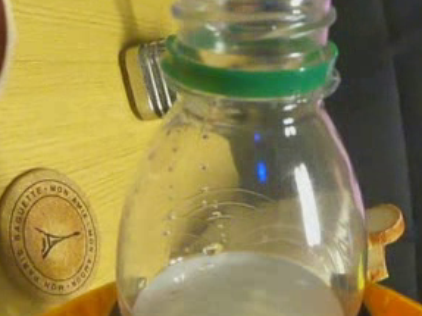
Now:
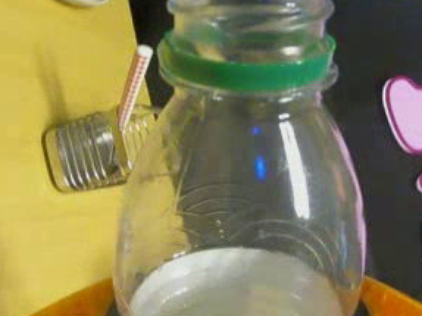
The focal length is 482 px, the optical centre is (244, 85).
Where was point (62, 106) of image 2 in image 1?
[133, 22]
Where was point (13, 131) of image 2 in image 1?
[91, 52]
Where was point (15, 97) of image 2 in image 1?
[90, 12]
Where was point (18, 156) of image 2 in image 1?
[97, 82]
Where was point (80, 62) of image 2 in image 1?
out of view
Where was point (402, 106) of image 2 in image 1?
out of view
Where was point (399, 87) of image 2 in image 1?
out of view
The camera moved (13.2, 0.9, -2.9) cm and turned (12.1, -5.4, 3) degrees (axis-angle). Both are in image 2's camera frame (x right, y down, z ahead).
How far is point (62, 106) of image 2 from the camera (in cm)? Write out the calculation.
Same point in image 1: (133, 22)
Lens distortion: too large to triangulate
Estimated depth ≈ 50.5 cm
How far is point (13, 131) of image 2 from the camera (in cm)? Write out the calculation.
Same point in image 1: (91, 52)
Lens distortion: too large to triangulate
Estimated depth ≈ 42.2 cm
